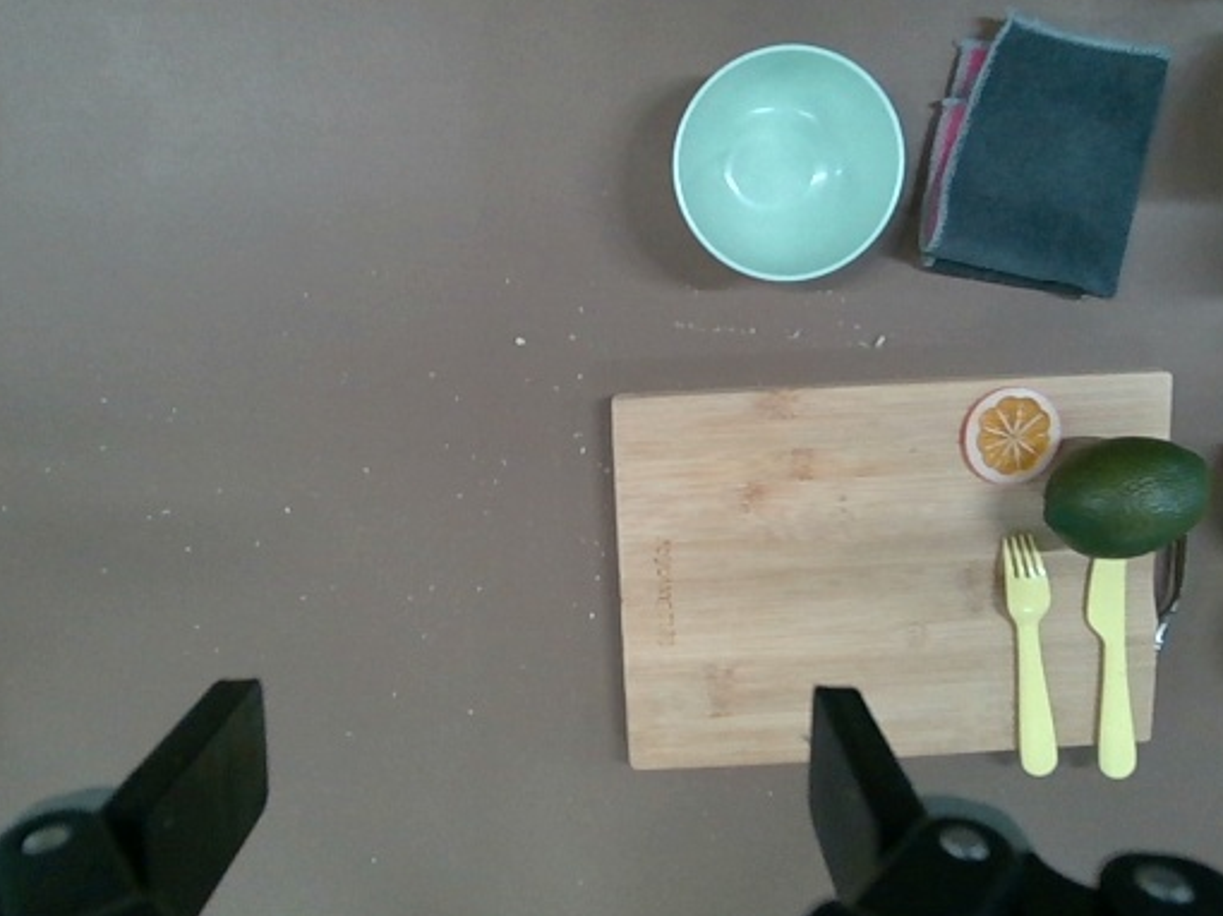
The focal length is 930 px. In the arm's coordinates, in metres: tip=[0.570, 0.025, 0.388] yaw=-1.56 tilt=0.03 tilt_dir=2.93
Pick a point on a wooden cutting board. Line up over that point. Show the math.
Wooden cutting board: at (811, 533)
Spot straight below the gripper: (586, 378)
Error right in the picture: about 0.132 m
Error up in the picture: about -0.091 m
Picture right, in the arm's axes = (cos(yaw), sin(yaw)) = (cos(-1.56), sin(-1.56)) = (0.011, -1.000)
Picture up, in the arm's axes = (-sin(yaw), cos(yaw)) = (1.000, 0.011)
Move = error right * picture right + error up * picture up = 0.132 * (0.011, -1.000) + (-0.091) * (1.000, 0.011) = (-0.090, -0.133) m
New position = tip + move = (0.570, 0.025) + (-0.090, -0.133) = (0.480, -0.108) m
Distance to move = sqrt((-0.090)^2 + (-0.133)^2) = 0.161 m
Lined up before the move (within 0.02 m)? 0.161 >= 0.02, so no
